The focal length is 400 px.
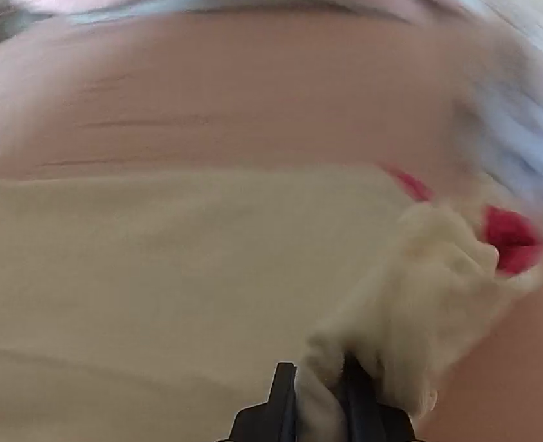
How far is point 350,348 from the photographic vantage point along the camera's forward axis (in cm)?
10.5

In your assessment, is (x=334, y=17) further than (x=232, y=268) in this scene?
Yes

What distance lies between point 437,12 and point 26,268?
76.4 centimetres

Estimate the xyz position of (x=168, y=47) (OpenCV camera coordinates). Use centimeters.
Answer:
(-17.6, -28.8, 60.3)

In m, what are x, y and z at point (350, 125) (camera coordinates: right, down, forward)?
(0.074, -0.093, 0.372)

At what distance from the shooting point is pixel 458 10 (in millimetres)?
640

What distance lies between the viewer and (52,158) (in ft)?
1.33

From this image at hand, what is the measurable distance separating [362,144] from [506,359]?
0.728ft

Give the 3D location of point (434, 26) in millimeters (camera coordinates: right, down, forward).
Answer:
(266, -345, 590)

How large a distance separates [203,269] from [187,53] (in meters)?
0.45

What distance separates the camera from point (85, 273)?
0.24 m

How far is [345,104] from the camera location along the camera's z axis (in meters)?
0.40

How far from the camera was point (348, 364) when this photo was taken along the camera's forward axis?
106mm

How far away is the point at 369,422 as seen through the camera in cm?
8.1

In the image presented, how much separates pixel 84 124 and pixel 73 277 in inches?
11.01

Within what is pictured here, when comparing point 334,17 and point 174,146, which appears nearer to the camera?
point 174,146

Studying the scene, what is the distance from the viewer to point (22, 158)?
42.3 centimetres

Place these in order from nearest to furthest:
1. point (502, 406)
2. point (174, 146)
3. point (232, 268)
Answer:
point (502, 406)
point (232, 268)
point (174, 146)

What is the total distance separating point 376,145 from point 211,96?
209 mm

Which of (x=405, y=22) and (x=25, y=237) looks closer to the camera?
(x=25, y=237)

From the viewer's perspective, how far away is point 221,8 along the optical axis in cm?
70.4

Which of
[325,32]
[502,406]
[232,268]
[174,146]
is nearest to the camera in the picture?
[502,406]

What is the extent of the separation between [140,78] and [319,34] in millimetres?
275
